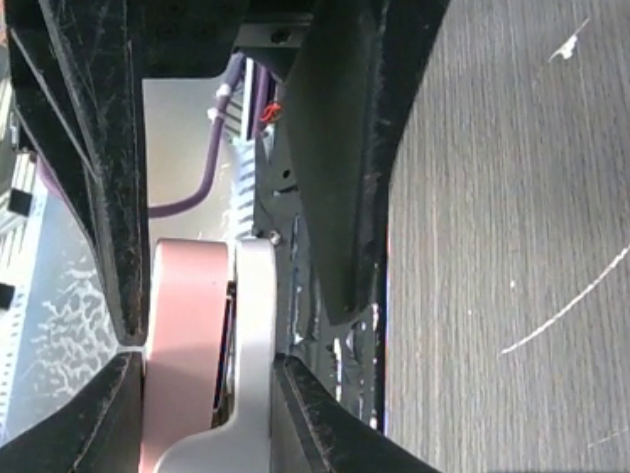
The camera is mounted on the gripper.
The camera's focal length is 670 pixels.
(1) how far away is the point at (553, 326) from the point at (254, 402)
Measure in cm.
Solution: That's roughly 18.8 cm.
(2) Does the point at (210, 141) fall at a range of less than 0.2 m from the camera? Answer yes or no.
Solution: no
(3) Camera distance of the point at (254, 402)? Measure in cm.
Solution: 13.8 cm from the camera.
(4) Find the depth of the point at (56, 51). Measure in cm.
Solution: It's about 11.8 cm away.
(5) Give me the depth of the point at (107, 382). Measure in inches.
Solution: Roughly 4.5 in.
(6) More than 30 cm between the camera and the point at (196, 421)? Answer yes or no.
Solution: no
